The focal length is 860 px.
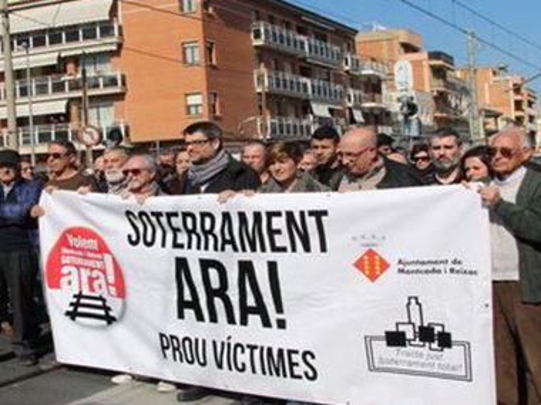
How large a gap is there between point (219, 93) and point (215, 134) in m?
50.0

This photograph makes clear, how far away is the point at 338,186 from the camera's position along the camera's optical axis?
21.5ft

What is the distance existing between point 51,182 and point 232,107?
166 feet

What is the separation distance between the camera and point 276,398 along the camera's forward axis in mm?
6018

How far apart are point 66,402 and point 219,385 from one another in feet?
3.78

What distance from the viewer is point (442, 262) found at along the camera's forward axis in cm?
535

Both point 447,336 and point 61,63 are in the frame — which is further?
point 61,63

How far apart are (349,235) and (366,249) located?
0.15 metres

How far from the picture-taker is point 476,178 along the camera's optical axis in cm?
573

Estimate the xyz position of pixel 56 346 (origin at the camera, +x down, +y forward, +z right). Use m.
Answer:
(1.25, 7.27, -1.85)

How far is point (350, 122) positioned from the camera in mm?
76121

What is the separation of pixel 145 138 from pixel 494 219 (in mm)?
51700

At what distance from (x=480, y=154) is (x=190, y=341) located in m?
2.42

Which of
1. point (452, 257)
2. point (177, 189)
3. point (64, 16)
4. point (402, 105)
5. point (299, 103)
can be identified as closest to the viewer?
point (452, 257)

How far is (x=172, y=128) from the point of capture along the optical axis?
55.4 meters

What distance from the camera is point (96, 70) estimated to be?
5726 cm

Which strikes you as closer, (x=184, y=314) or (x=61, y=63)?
(x=184, y=314)

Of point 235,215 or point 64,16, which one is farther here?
point 64,16

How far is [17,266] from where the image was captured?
7.42 m

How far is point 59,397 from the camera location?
6.38 metres

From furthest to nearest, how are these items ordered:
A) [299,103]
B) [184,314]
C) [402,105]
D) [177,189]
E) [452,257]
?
1. [299,103]
2. [402,105]
3. [177,189]
4. [184,314]
5. [452,257]

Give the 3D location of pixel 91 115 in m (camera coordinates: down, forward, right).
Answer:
(-5.97, 57.77, -12.22)

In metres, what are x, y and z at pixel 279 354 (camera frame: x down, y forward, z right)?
(1.03, 5.90, 0.06)
